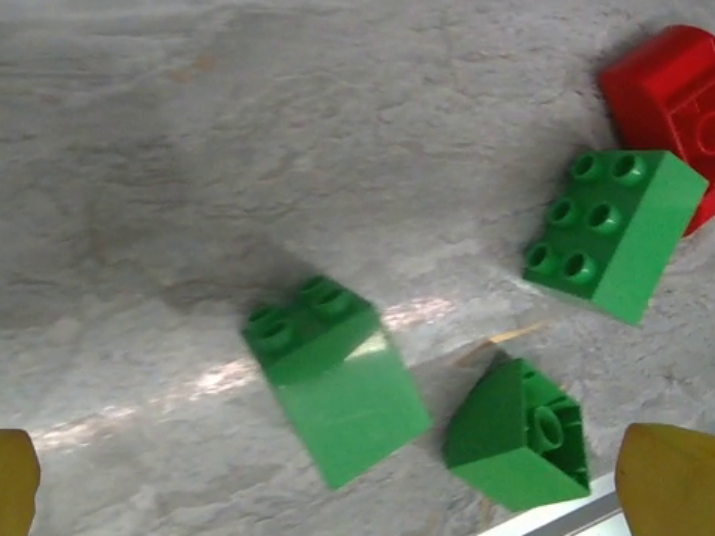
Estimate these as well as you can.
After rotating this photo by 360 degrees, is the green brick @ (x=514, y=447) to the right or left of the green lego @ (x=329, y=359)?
right
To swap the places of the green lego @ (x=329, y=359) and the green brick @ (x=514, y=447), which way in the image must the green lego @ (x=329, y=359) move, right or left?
right
